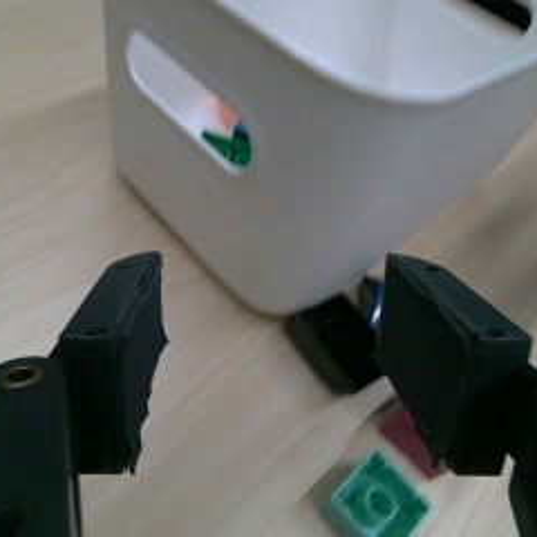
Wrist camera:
The bin seen at <341, 144> — depth? Answer in a sentence.
Answer:
The camera is 15.9 centimetres from the bin seen at <341, 144>.
How much jaw opening does the black brick seen at <332, 341> require? Tell me briefly.
Answer:
The black brick seen at <332, 341>: about 3.5 centimetres.
